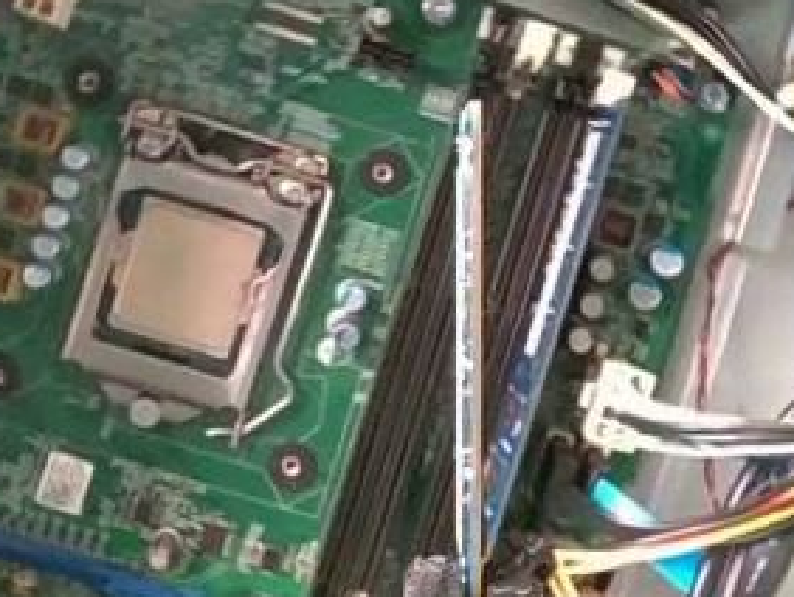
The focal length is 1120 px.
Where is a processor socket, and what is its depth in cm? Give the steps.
Location: (204, 246)
Opposite edges: (160, 403), (235, 131)
Size in pixels = sqrt((235 - 160)^2 + (403 - 131)^2) = 282 px
Real size ≈ 6.8 cm
Depth = focal length * real size / size in pixels = 1120 * 6.8 / 282 = 27.0 cm
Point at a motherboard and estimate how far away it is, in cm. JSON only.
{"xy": [43, 350], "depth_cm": 27.1}
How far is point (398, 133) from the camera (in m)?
0.277
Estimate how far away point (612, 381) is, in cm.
25.6
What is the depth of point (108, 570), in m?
0.264
